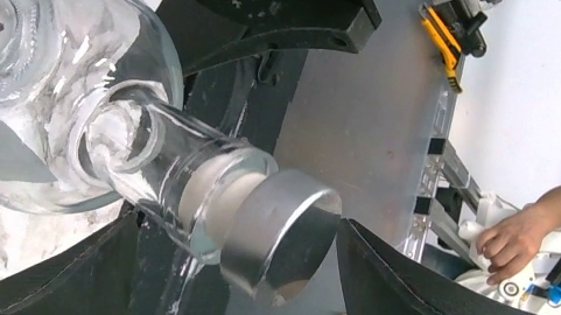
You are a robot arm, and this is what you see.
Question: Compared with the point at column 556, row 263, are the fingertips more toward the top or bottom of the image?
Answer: top

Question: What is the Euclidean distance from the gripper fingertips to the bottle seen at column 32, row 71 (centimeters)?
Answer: about 8.5 centimeters

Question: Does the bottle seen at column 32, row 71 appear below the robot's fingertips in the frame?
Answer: no

